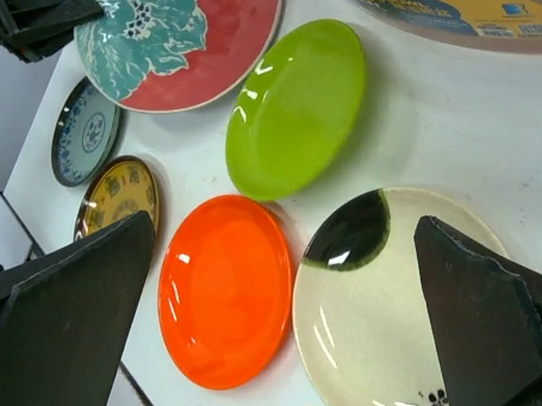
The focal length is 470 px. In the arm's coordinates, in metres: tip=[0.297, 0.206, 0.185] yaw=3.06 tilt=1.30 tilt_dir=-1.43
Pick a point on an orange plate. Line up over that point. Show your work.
Orange plate: at (224, 297)
Where the gripper would land: (462, 277)
Gap right in the picture ≈ -0.195 m
Gap up in the picture ≈ -0.004 m
Picture right, in the arm's axes = (cos(yaw), sin(yaw)) = (cos(3.06), sin(3.06)) = (-0.997, 0.082)
Picture up, in the arm's axes = (-sin(yaw), cos(yaw)) = (-0.082, -0.997)
Move = gap right × picture right + gap up × picture up = -0.195 × (-0.997, 0.082) + (-0.004) × (-0.082, -0.997) = (0.195, -0.012) m
Goal = tip + move = (0.297, 0.206) + (0.195, -0.012) = (0.492, 0.194) m
Distance to move = √(0.195² + (-0.012)²) = 0.195 m
Lined up before moving (within 0.02 m)? 0.195 ≥ 0.02, so no
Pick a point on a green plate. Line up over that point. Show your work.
Green plate: at (298, 101)
Where the gripper would land: (462, 277)
Gap right in the picture ≈ -0.116 m
Gap up in the picture ≈ 0.147 m
Picture right, in the arm's axes = (cos(yaw), sin(yaw)) = (cos(3.06), sin(3.06)) = (-0.997, 0.082)
Picture up, in the arm's axes = (-sin(yaw), cos(yaw)) = (-0.082, -0.997)
Move = gap right × picture right + gap up × picture up = -0.116 × (-0.997, 0.082) + 0.147 × (-0.082, -0.997) = (0.104, -0.156) m
Goal = tip + move = (0.297, 0.206) + (0.104, -0.156) = (0.401, 0.050) m
Distance to move = √(0.104² + (-0.156)²) = 0.187 m
Lined up before moving (within 0.02 m)? 0.187 ≥ 0.02, so no
